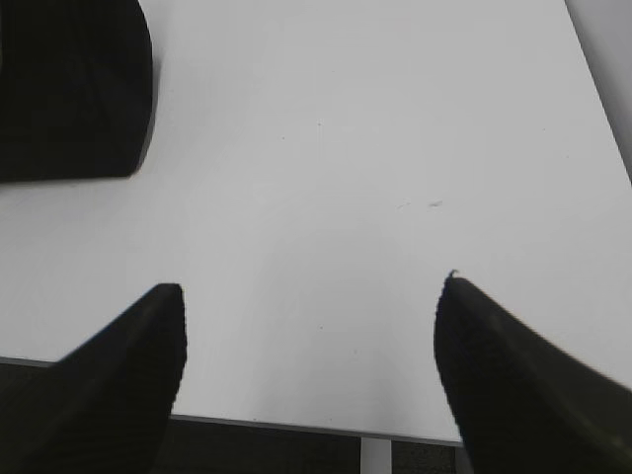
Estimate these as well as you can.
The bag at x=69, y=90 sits 318 mm from the camera.
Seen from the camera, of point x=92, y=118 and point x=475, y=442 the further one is point x=92, y=118.
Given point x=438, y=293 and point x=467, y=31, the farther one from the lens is point x=467, y=31.
